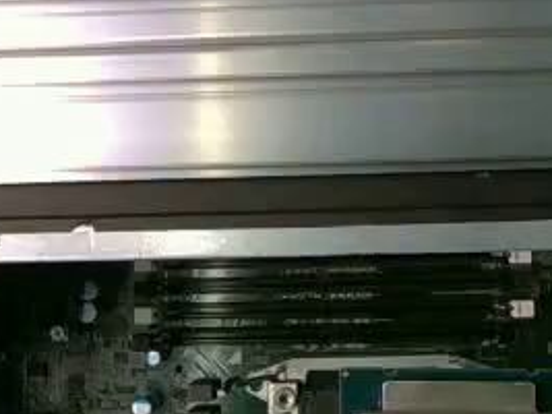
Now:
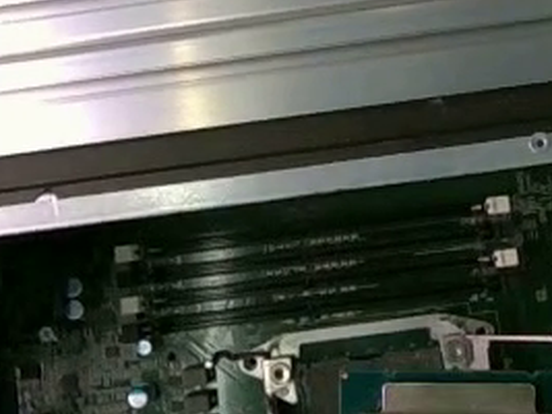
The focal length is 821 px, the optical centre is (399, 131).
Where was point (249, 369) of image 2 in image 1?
[254, 391]
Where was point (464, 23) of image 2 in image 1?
[502, 64]
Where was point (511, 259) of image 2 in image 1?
[527, 311]
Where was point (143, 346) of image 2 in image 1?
[152, 357]
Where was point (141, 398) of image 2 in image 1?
[145, 408]
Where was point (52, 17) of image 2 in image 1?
[88, 14]
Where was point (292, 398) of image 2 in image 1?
out of view
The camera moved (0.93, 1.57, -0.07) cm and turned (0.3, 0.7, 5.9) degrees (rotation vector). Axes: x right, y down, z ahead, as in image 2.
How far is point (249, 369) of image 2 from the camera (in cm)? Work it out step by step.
Match in image 1: (254, 391)
Lens distortion: small
With the camera's turn undone = (254, 391) rotated by (-0.3, -0.7, -5.9) degrees = (271, 410)
Shift in y = 410 - 369 = 41 px
Pixels from centre = 410 - 131 = 279 px
Depth = (focal length * move down - pixels from centre * move ahead) / shift = (821 * 1.57 - 279 * (-0.07)) / 41 = (1288.97 - (-19.53)) / 41 = 1308.5 / 41 = 31.9 cm
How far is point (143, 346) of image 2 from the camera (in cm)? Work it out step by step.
Match in image 1: (152, 357)
Lens distortion: small
With the camera's turn undone = (152, 357) rotated by (-0.3, -0.7, -5.9) degrees = (166, 387)
Shift in y = 387 - 346 = 41 px
Pixels from centre = 387 - 131 = 256 px
Depth = (focal length * move down - pixels from centre * move ahead) / shift = (821 * 1.57 - 256 * (-0.07)) / 41 = (1288.97 - (-17.92)) / 41 = 1306.89 / 41 = 31.9 cm
